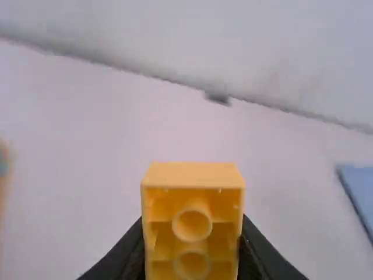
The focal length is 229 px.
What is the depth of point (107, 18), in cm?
38.0
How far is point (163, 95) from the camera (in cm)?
46.6
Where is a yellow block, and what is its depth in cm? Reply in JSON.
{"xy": [192, 175], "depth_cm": 7.9}
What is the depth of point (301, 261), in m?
0.413
